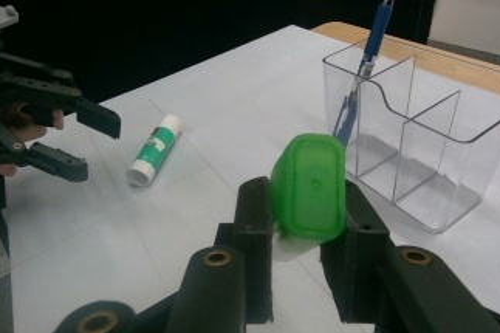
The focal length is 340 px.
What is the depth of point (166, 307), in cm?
6.6
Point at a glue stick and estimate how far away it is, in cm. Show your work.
Location: (154, 152)
Endpoints: (144, 144), (165, 157)
Size in pixels = sqrt((165 - 144)^2 + (157 - 144)^2) = 25 px
True size ≈ 2.5 cm
Distance = focal length * true size / size in pixels = 340 * 2.5 / 25 = 34.0 cm
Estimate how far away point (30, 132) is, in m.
0.314
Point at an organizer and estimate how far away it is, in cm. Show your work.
Location: (438, 106)
Endpoints: (326, 91), (497, 163)
Size in pixels = sqrt((497 - 326)^2 + (163 - 91)^2) = 186 px
True size ≈ 13.4 cm
Distance = focal length * true size / size in pixels = 340 * 13.4 / 186 = 24.5 cm
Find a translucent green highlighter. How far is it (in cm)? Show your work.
Location: (308, 178)
Endpoints: (308, 133), (308, 239)
Size in pixels = 239 - 133 = 106 px
True size ≈ 2.7 cm
Distance = focal length * true size / size in pixels = 340 * 2.7 / 106 = 8.7 cm
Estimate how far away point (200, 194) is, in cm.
32.5
